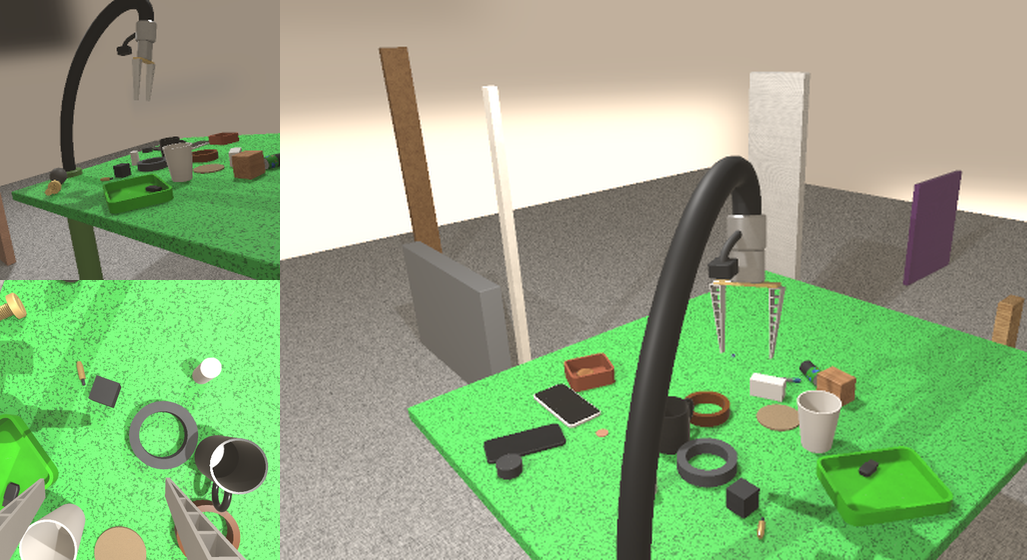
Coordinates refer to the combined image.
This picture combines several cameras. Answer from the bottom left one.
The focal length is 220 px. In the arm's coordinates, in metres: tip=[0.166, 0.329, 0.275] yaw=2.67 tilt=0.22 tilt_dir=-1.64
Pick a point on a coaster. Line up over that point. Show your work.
Coaster: pixel (120, 548)
Going straight down, the gripper lands at: (125, 449)
Offset right in the image ≈ -0.009 m
Offset up in the image ≈ -0.166 m
Image right, in the arm's axes = (cos(yaw), sin(yaw)) = (cos(2.67), sin(2.67)) = (-0.891, 0.454)
Image up, in the arm's axes = (-sin(yaw), cos(yaw)) = (-0.454, -0.891)
Move = offset right × image right + offset up × image up = -0.009 × (-0.891, 0.454) + (-0.166) × (-0.454, -0.891) = (0.083, 0.144) m
New position = tip + move = (0.166, 0.329) + (0.083, 0.144) = (0.249, 0.473) m
Distance to move = √(0.083² + 0.144²) = 0.166 m
Lined up before the move (within 0.02 m)? 0.166 ≥ 0.02, so no
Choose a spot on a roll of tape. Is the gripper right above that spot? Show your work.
Roll of tape: pixel (186, 445)
Going straight down, the gripper lands at: (125, 449)
Offset right in the image ≈ 0.097 m
Offset up in the image ≈ 0.009 m
Image right, in the arm's axes = (cos(yaw), sin(yaw)) = (cos(2.67), sin(2.67)) = (-0.891, 0.454)
Image up, in the arm's axes = (-sin(yaw), cos(yaw)) = (-0.454, -0.891)
Move = offset right × image right + offset up × image up = 0.097 × (-0.891, 0.454) + 0.009 × (-0.454, -0.891) = (-0.091, 0.036) m
New position = tip + move = (0.166, 0.329) + (-0.091, 0.036) = (0.075, 0.365) m
Distance to move = √((-0.091)² + 0.036²) = 0.098 m
Lined up (within 0.02 m)? 0.098 ≥ 0.02, so no
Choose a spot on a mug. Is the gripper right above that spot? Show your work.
Mug: pixel (231, 466)
Going straight down, the gripper lands at: (125, 449)
Offset right in the image ≈ 0.173 m
Offset up in the image ≈ -0.027 m
Image right, in the arm's axes = (cos(yaw), sin(yaw)) = (cos(2.67), sin(2.67)) = (-0.891, 0.454)
Image up, in the arm's axes = (-sin(yaw), cos(yaw)) = (-0.454, -0.891)
Move = offset right × image right + offset up × image up = 0.173 × (-0.891, 0.454) + (-0.027) × (-0.454, -0.891) = (-0.142, 0.103) m
New position = tip + move = (0.166, 0.329) + (-0.142, 0.103) = (0.024, 0.432) m
Distance to move = √((-0.142)² + 0.103²) = 0.175 m
Lined up (within 0.02 m)? 0.175 ≥ 0.02, so no
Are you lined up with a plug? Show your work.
Plug: pixel (81, 372)
Going straight down, the gripper lands at: (125, 449)
Offset right in the image ≈ -0.073 m
Offset up in the image ≈ 0.131 m
Image right, in the arm's axes = (cos(yaw), sin(yaw)) = (cos(2.67), sin(2.67)) = (-0.891, 0.454)
Image up, in the arm's axes = (-sin(yaw), cos(yaw)) = (-0.454, -0.891)
Move = offset right × image right + offset up × image up = -0.073 × (-0.891, 0.454) + 0.131 × (-0.454, -0.891) = (0.006, -0.150) m
New position = tip + move = (0.166, 0.329) + (0.006, -0.150) = (0.172, 0.179) m
Distance to move = √(0.006² + (-0.150)²) = 0.150 m
Lined up (within 0.02 m)? 0.150 ≥ 0.02, so no
